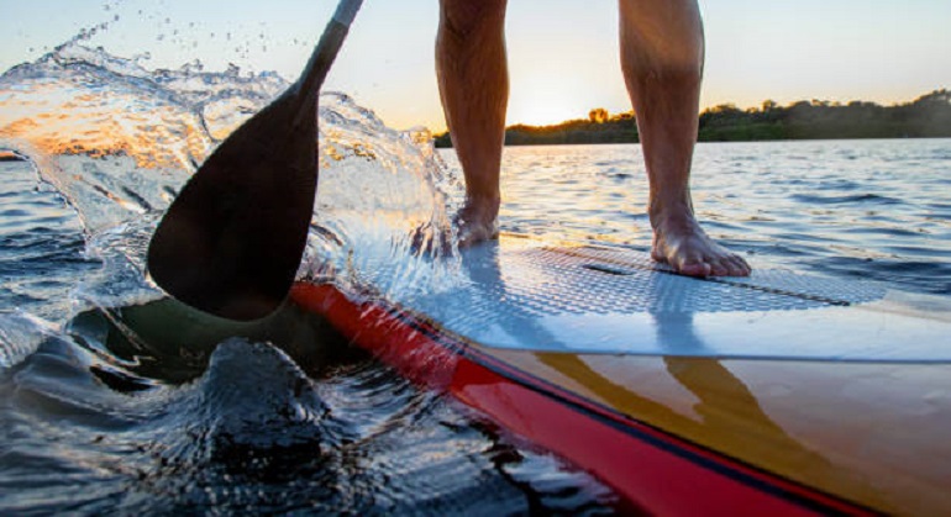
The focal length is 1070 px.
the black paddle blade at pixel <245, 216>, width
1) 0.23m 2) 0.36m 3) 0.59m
1

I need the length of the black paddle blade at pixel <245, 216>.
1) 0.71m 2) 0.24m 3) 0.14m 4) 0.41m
4

